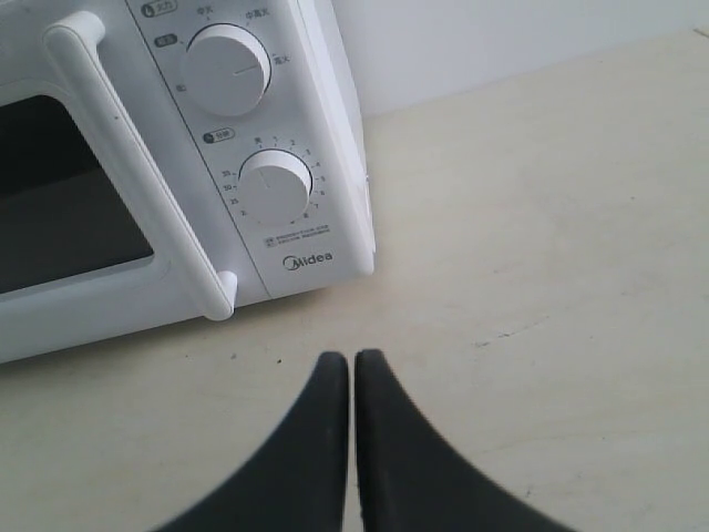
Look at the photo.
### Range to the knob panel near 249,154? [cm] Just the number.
33.3

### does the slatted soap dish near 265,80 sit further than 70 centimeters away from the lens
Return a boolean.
Slatted soap dish not visible

